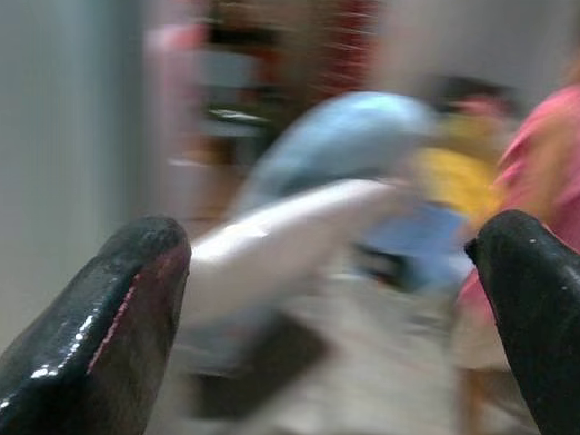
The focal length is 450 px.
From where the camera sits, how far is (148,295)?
0.072 meters

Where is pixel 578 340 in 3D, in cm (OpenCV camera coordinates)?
(4.2, 1.8, 6.4)

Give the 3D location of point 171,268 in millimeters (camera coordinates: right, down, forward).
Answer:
(-21, 9, 83)

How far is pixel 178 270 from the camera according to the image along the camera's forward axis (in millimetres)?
87

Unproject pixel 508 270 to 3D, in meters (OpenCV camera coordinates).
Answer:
(0.042, 0.010, 0.084)

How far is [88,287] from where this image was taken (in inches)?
2.74

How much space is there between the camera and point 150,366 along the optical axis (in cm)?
7.6

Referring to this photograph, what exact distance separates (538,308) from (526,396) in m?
0.018

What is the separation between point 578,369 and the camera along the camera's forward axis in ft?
0.211

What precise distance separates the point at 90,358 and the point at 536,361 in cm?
7.0

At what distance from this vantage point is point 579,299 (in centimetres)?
6.5

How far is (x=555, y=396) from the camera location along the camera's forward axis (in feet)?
0.230

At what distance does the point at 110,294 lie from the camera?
2.63 inches

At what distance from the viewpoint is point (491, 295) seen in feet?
0.299
